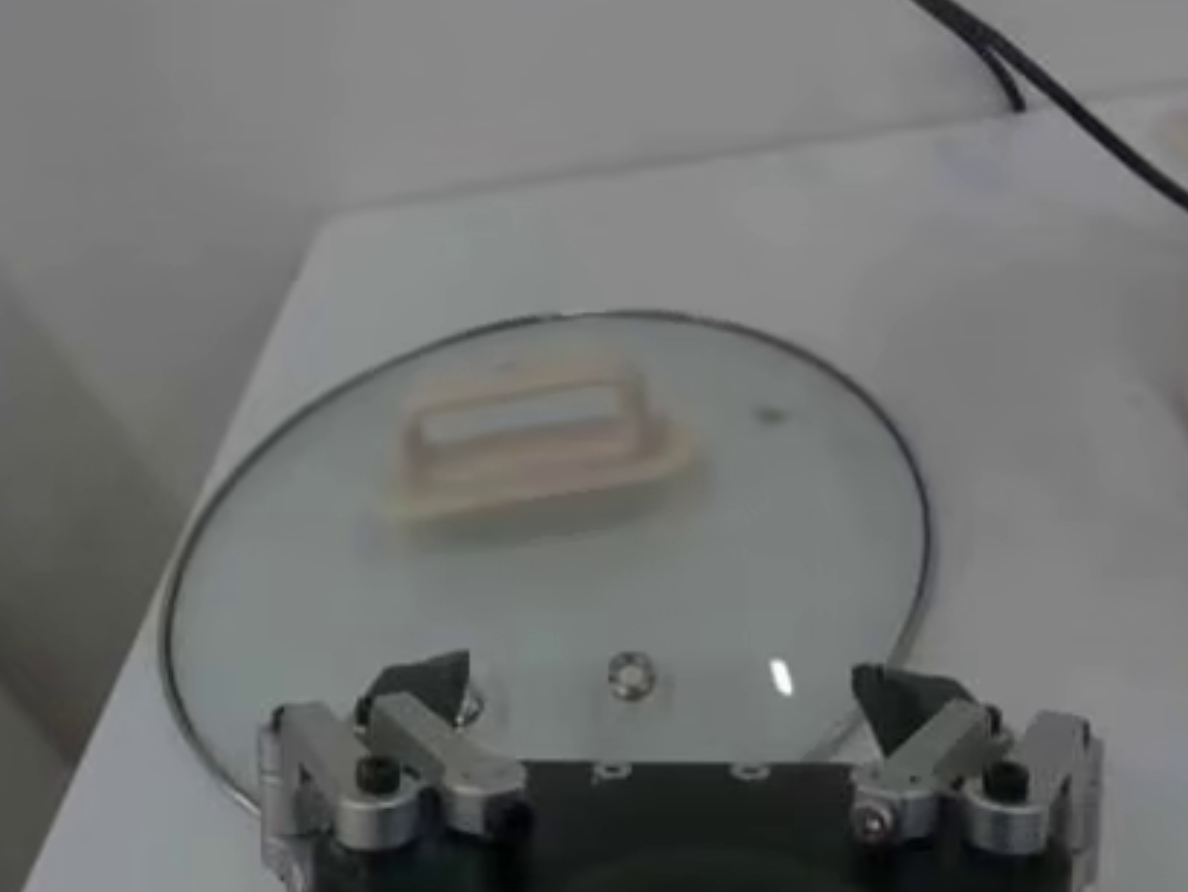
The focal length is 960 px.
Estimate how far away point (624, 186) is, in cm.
59.0
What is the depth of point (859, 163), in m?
0.578
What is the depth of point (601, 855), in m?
0.142
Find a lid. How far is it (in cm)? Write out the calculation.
Location: (598, 499)
Edge pixels: (172, 576), (929, 519)
Size in the image = √((929 − 172)² + (576 − 519)²) = 759 px
Physical size ≈ 28.0 cm
Distance from the camera = focal length × physical size / size in the image = 960 × 28.0 / 759 = 35.4 cm
